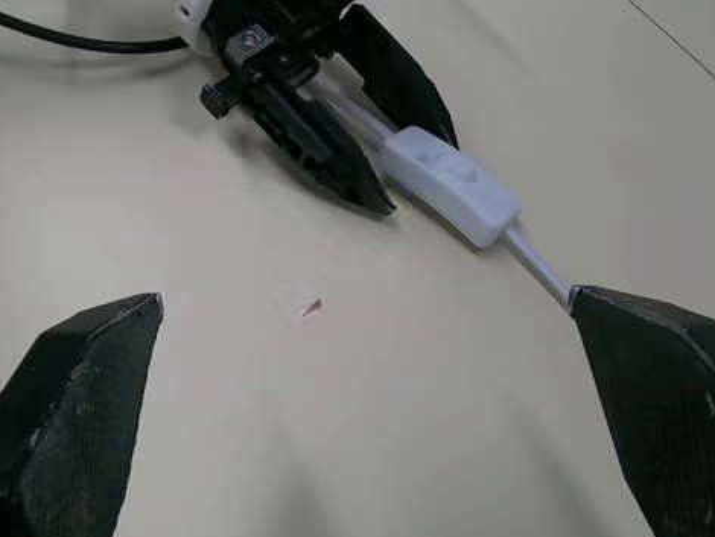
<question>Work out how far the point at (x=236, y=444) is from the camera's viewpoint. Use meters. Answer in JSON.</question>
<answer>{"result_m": 0.191}</answer>
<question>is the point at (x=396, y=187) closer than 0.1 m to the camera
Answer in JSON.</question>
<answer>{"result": false}</answer>
